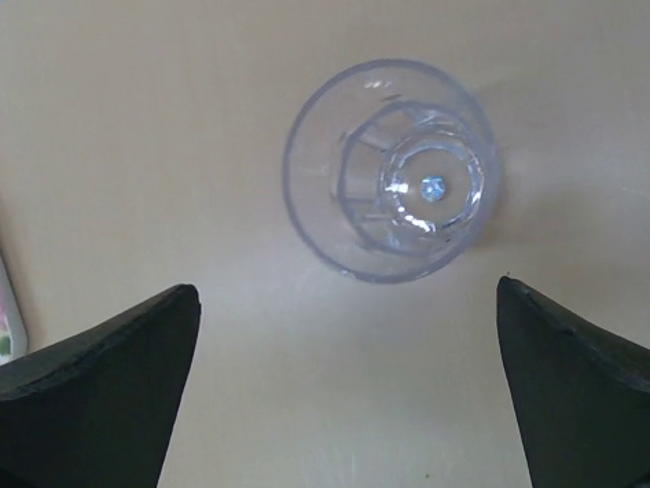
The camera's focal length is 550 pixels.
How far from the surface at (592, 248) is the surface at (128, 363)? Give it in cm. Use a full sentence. The distance separating the surface at (128, 363) and the surface at (592, 248) is roughly 21.8cm.
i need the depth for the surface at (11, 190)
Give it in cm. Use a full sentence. The surface at (11, 190) is at a depth of 41.0cm.
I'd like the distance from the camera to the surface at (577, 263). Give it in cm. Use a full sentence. The surface at (577, 263) sits 25.2cm from the camera.
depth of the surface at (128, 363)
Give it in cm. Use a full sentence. Relative to the camera, the surface at (128, 363) sits at a depth of 10.9cm.
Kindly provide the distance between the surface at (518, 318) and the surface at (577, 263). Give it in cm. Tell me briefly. Straight-line distance, the surface at (518, 318) to the surface at (577, 263): 14.7cm.
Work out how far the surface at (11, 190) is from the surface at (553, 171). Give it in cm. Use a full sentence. The Euclidean distance from the surface at (11, 190) to the surface at (553, 171) measures 37.3cm.
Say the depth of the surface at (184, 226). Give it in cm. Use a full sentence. The z-distance from the camera to the surface at (184, 226) is 34.7cm.
